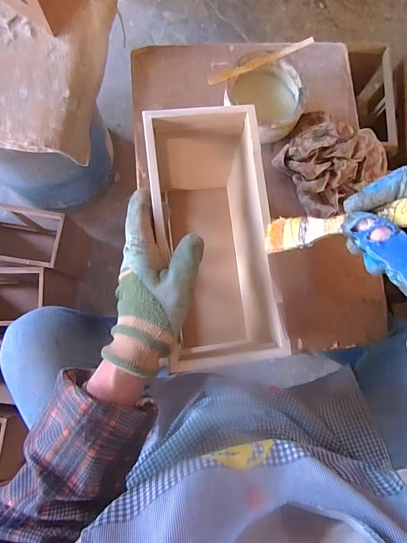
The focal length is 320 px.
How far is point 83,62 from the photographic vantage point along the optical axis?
54.1 cm

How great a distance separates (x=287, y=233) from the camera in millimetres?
319

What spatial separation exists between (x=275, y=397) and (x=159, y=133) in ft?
1.378

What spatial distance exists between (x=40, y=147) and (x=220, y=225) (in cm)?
30.9

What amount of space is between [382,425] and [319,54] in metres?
0.661

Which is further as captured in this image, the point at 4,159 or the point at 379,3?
the point at 379,3

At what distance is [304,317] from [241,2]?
1.141m

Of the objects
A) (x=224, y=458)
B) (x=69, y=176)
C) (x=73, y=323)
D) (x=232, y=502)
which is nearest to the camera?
(x=232, y=502)

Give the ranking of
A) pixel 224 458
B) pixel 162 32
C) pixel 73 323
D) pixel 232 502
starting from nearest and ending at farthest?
pixel 232 502, pixel 224 458, pixel 73 323, pixel 162 32

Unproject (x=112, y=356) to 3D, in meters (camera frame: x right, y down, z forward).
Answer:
(-0.082, 0.077, 0.286)

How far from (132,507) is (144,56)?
690mm

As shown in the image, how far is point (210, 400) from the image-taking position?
495 mm

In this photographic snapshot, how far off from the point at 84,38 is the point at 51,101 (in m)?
0.125

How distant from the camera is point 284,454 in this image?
0.276 m

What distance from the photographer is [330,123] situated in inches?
20.16

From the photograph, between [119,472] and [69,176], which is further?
[69,176]

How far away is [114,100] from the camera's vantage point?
1074 millimetres

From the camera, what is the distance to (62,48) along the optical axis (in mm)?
521

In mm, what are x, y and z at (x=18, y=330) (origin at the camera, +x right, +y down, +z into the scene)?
(-259, 84, 450)

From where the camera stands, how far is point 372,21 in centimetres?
110.8

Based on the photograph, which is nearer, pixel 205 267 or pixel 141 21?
pixel 205 267

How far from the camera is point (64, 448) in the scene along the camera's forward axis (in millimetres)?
265

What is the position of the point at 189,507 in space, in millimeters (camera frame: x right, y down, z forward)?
(-10, 172, 224)
